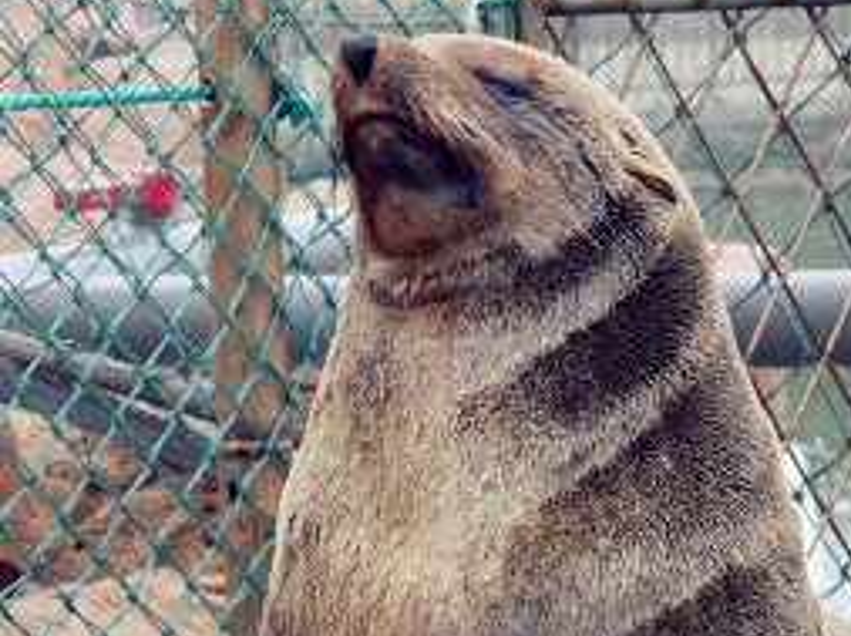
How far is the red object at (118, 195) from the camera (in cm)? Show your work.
Opposite edges: (53, 202), (179, 193)
Actual size ≈ 28.9 cm
Size in the image = √((179 - 53)² + (202 - 193)²) = 126 px
Focal length ≈ 6280 px
Distance = focal length · actual size / size in the image = 6280 · 28.9 / 126 = 1440.4 cm
